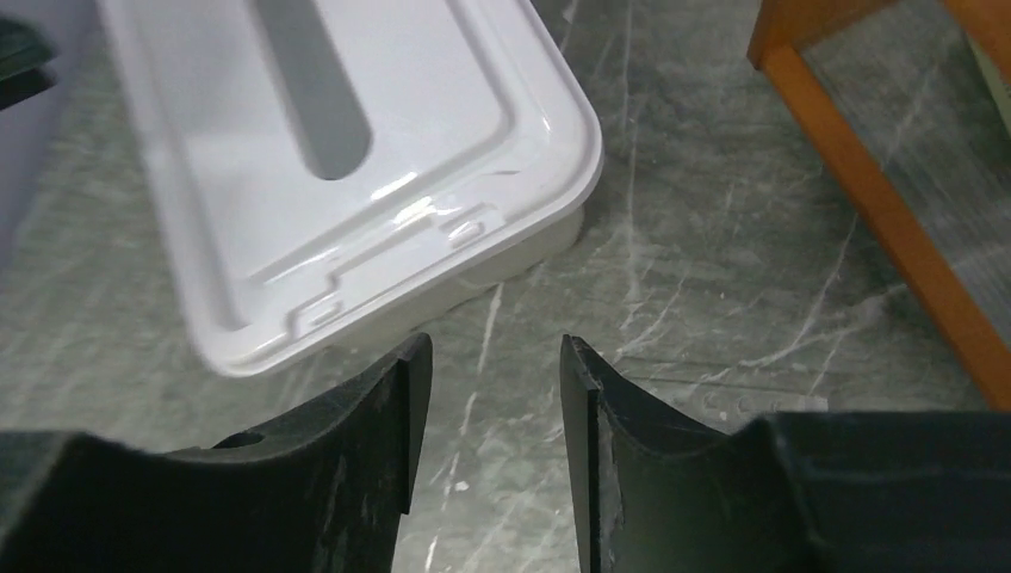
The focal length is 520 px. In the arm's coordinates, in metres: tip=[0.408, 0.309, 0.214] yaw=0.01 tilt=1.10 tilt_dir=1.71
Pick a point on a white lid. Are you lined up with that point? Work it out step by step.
White lid: pixel (451, 146)
Where the gripper would land if lowered vertically: (584, 375)
Offset right in the image ≈ -0.035 m
Offset up in the image ≈ 0.092 m
Image right, in the arm's axes = (cos(yaw), sin(yaw)) = (cos(0.01), sin(0.01)) = (1.000, 0.010)
Image up, in the arm's axes = (-sin(yaw), cos(yaw)) = (-0.010, 1.000)
Move = offset right × image right + offset up × image up = -0.035 × (1.000, 0.010) + 0.092 × (-0.010, 1.000) = (-0.036, 0.092) m
Target = tip + move = (0.408, 0.309) + (-0.036, 0.092) = (0.372, 0.401) m
Distance to move = √((-0.036)² + 0.092²) = 0.099 m
Lined up (within 0.02 m)? 0.099 ≥ 0.02, so no
